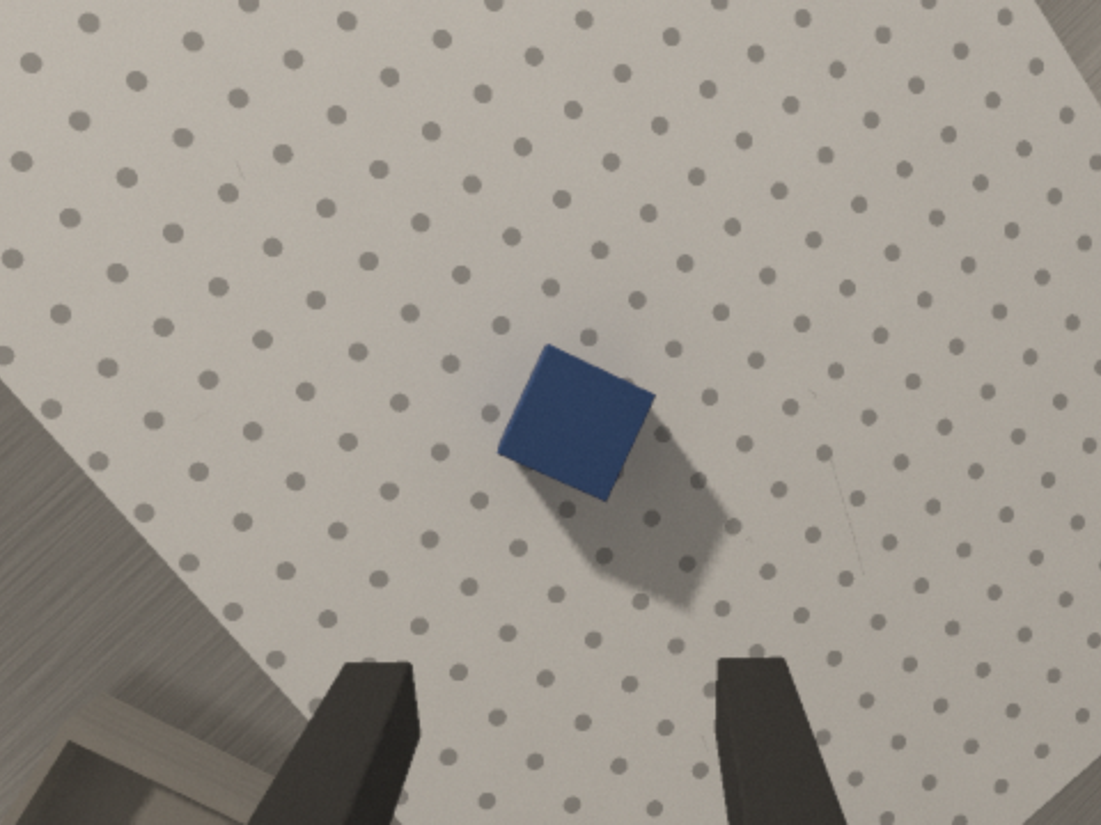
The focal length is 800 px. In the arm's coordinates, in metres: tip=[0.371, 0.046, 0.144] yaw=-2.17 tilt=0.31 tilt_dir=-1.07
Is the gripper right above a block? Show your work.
Block: pixel (574, 422)
Spot straight below the gripper: (538, 517)
Error right in the picture ≈ 0.010 m
Error up in the picture ≈ 0.032 m
Picture right, in the arm's axes = (cos(yaw), sin(yaw)) = (cos(-2.17), sin(-2.17)) = (-0.564, -0.826)
Picture up, in the arm's axes = (-sin(yaw), cos(yaw)) = (0.826, -0.564)
Move = error right × picture right + error up × picture up = 0.010 × (-0.564, -0.826) + 0.032 × (0.826, -0.564) = (0.021, -0.026) m
Target = tip + move = (0.371, 0.046) + (0.021, -0.026) = (0.392, 0.020) m
Length of the move = √(0.021² + (-0.026)²) = 0.033 m
Lined up (within 0.02 m)? 0.033 ≥ 0.02, so no
